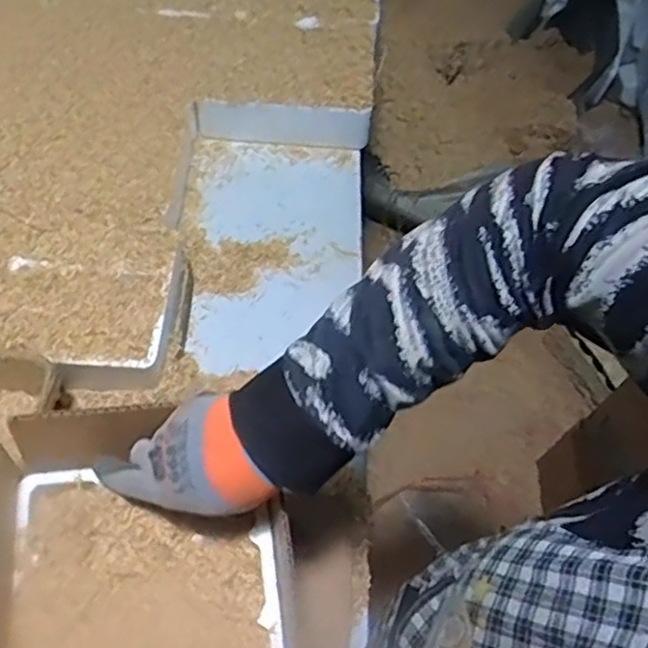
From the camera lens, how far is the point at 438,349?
16.74 inches

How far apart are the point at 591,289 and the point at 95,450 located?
0.369 m

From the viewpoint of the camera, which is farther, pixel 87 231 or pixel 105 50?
pixel 105 50

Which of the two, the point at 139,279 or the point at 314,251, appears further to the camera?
the point at 314,251

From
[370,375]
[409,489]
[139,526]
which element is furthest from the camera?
[409,489]

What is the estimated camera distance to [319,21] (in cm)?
102.1

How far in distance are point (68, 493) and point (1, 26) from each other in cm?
76.9

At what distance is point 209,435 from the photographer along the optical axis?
446mm

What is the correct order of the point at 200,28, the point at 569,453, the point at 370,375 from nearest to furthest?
the point at 370,375 < the point at 200,28 < the point at 569,453

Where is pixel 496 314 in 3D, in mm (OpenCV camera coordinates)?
(102, -5, 411)

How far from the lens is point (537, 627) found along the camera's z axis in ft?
1.076

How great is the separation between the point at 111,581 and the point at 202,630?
7.2 cm

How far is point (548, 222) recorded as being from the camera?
0.387 m

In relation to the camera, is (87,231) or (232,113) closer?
(87,231)

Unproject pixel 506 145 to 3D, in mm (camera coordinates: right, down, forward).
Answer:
(445, -435, 1696)

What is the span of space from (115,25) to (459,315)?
0.821m

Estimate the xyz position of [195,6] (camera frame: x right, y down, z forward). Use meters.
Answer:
(-0.191, -0.474, 1.036)

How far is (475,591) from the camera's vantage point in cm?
37.8

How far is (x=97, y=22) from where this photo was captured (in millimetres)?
1007

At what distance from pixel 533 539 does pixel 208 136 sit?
77.3 cm

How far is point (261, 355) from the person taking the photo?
2.719 feet

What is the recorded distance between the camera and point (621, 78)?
210.2cm

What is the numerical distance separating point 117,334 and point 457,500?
101.9cm
